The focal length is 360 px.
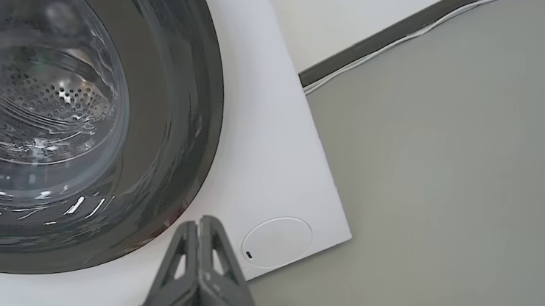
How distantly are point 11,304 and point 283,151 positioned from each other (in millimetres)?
512

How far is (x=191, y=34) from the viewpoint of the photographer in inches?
12.21

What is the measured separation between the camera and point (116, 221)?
1.405 ft

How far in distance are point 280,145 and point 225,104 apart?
0.094 metres

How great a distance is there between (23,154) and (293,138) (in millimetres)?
338

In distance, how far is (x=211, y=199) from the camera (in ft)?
1.559

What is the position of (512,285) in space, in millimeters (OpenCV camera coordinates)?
(290, 164, 500)

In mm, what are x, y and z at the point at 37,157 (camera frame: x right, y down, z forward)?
(-294, 4, 409)

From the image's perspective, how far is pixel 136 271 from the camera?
1.746 feet

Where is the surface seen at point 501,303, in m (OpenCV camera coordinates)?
(0.273, 0.183, 0.488)

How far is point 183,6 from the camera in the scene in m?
0.296

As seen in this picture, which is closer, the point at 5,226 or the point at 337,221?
the point at 5,226

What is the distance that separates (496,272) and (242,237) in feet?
1.069

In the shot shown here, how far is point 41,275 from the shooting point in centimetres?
48.8

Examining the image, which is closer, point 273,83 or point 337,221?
point 273,83

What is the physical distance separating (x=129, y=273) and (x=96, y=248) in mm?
106

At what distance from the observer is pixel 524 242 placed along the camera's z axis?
0.532 m

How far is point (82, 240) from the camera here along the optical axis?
0.435 metres

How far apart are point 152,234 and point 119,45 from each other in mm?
249

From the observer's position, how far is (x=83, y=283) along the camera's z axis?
520 mm
